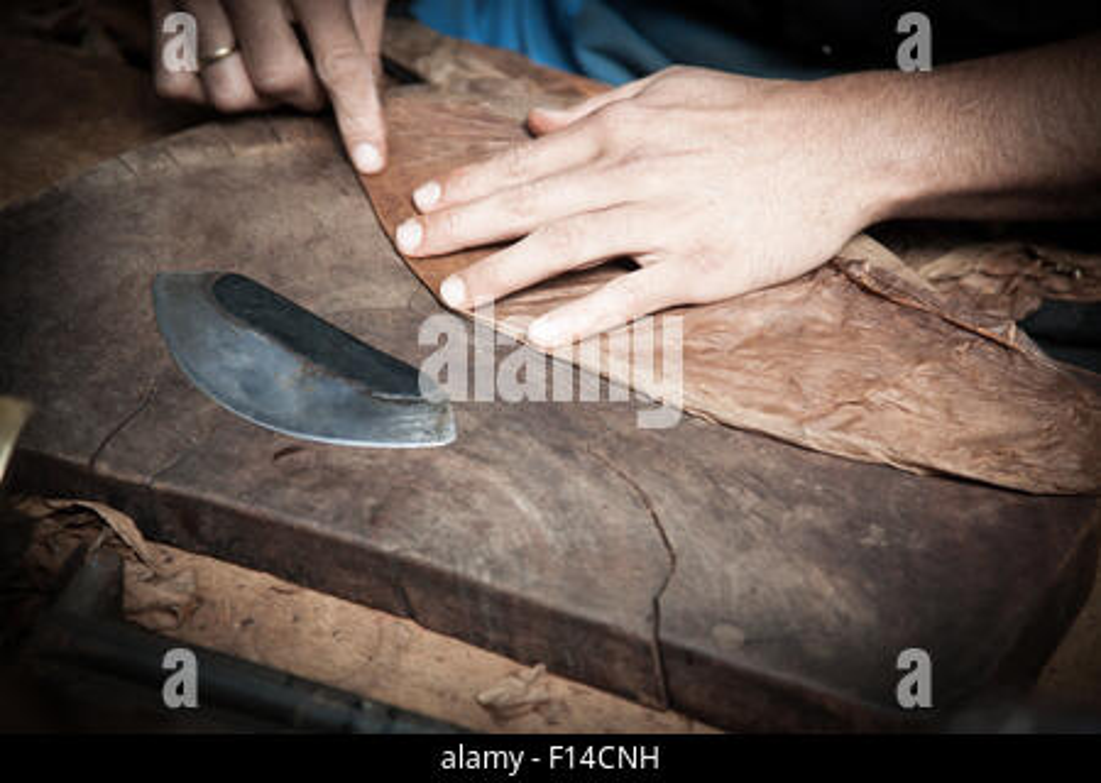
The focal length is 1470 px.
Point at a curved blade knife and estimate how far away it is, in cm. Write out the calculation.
Location: (294, 365)
Opposite edges: (155, 302), (453, 439)
Size in pixels = √((453 - 155)² + (439 - 302)²) = 328 px
Actual size ≈ 12.0 cm
Distance = focal length × actual size / size in pixels = 1470 × 12.0 / 328 = 53.8 cm
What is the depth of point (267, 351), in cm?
53.9
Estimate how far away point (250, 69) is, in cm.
64.9
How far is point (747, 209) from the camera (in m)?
0.574
